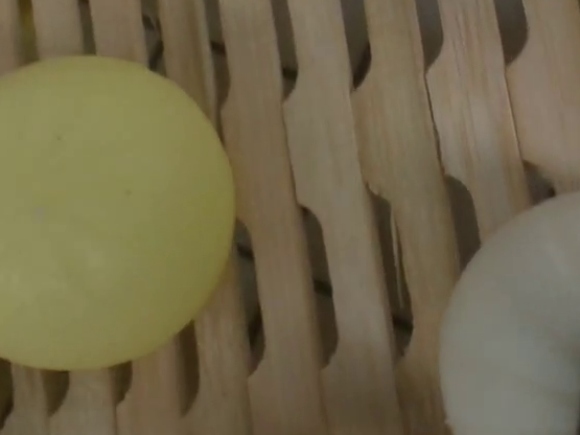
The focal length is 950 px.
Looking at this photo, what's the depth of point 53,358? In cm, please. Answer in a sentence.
Point 53,358 sits 16.2 cm from the camera.
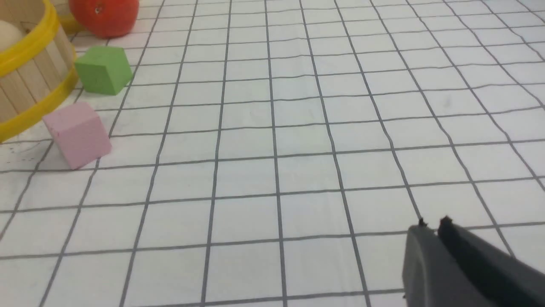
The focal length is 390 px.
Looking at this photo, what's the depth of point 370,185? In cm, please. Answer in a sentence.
Point 370,185 sits 29.3 cm from the camera.
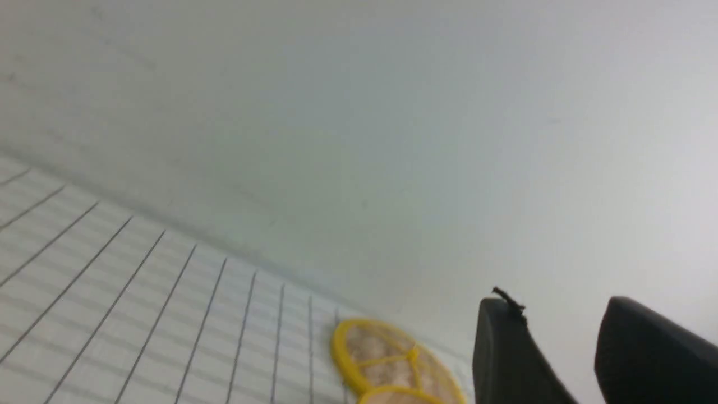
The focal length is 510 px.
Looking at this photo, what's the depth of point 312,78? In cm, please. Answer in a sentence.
Point 312,78 sits 67.4 cm from the camera.
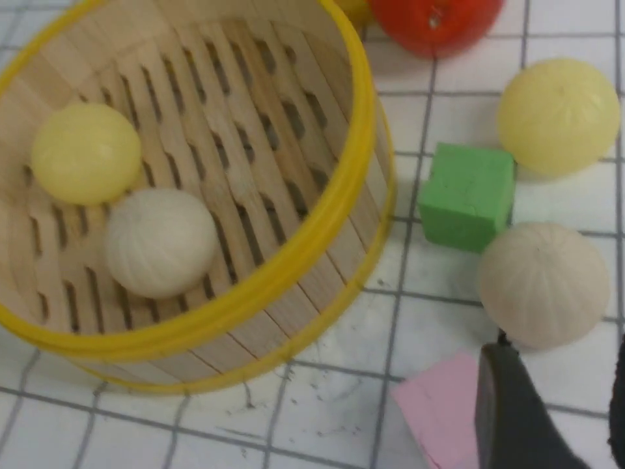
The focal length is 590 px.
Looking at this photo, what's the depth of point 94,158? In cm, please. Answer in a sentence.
Point 94,158 sits 30.0 cm from the camera.
